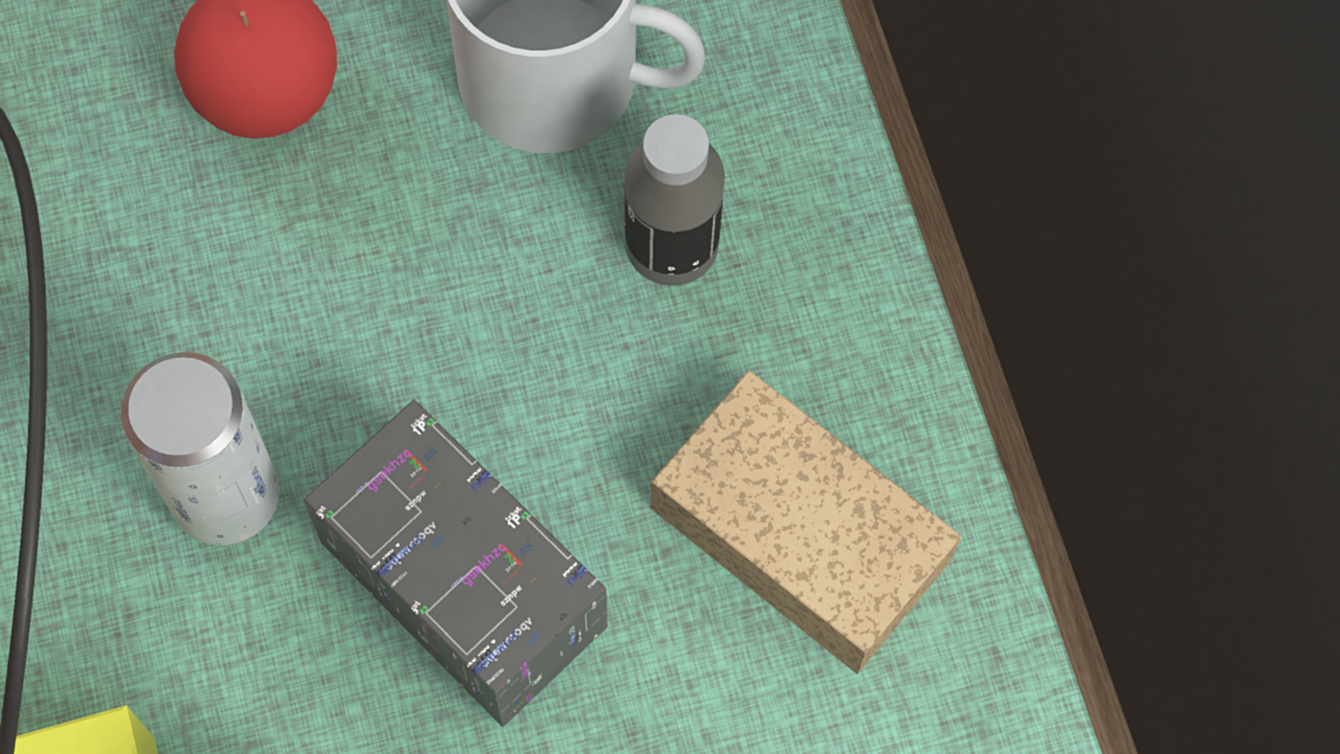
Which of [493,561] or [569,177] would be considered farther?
[569,177]

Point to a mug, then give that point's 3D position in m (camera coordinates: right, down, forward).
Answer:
[563, 79], at (-0.051, -0.142, 1.233)

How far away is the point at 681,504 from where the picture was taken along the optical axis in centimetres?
120.0

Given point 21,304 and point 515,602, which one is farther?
point 21,304

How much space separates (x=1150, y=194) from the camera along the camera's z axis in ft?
5.13

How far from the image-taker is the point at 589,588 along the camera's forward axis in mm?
1157

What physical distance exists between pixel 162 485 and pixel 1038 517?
1.01 meters

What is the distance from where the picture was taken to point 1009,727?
1214mm

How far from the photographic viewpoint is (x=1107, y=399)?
177.6cm

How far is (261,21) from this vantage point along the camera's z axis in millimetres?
1250

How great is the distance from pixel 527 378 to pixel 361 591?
13.4 centimetres

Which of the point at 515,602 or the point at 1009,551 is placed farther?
the point at 1009,551

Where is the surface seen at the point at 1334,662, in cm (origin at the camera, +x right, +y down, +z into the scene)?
(37.7, 16.2, 145.8)

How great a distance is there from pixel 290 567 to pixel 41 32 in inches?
12.55

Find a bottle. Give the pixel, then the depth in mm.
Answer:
(673,202), 1200 mm

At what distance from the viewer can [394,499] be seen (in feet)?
3.84

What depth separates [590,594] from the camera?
1156mm

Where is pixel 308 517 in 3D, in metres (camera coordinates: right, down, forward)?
(-0.175, 0.068, 1.243)

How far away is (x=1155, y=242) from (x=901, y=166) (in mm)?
554
